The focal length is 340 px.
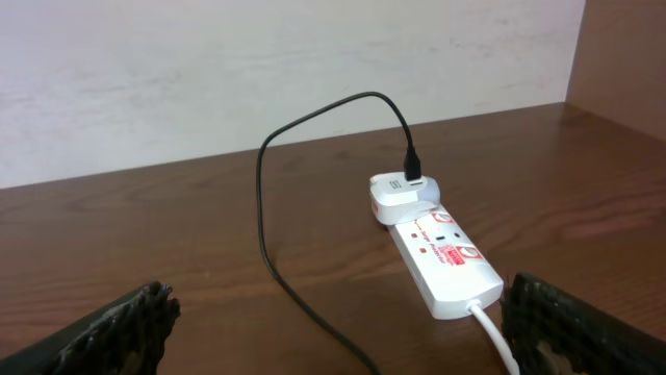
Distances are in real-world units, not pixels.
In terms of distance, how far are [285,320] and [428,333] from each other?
117 mm

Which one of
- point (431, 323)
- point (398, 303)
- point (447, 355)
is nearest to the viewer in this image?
point (447, 355)

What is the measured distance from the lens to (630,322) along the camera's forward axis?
0.26 m

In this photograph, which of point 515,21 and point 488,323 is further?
point 515,21

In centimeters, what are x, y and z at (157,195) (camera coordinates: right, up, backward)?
(-25.6, -1.4, -49.9)

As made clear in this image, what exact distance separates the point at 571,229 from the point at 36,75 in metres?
0.73

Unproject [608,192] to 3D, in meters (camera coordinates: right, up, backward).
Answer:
(0.333, -0.007, -0.400)

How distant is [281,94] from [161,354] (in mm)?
512

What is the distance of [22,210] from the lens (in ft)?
1.64

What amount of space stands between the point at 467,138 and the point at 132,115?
21.68 inches

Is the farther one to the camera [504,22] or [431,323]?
[504,22]

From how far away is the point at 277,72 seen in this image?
544 millimetres

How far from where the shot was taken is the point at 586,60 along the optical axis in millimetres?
595

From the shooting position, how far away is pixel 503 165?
0.48 meters

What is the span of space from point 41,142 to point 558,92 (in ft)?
3.01

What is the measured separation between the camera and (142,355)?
0.08 meters

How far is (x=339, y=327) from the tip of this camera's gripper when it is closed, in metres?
0.20

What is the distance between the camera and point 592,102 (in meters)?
0.60

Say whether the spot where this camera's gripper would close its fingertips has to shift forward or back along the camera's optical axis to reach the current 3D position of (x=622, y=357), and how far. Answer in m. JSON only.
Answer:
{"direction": "back", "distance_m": 0.038}

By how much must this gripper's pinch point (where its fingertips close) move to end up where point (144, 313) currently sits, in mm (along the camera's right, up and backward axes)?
(-46, 3, 11)

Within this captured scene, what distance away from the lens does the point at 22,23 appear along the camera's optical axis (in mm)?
464

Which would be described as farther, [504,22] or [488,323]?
[504,22]

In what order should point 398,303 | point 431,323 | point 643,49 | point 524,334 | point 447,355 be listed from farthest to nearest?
point 643,49
point 398,303
point 431,323
point 447,355
point 524,334

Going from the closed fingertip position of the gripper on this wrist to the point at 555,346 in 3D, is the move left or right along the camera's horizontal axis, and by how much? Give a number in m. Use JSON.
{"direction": "right", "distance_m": 0.048}

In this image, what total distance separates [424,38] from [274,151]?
0.31 meters

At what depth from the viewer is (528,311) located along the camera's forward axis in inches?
3.11

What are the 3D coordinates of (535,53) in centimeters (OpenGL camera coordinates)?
(36.6, 23.6, -59.6)
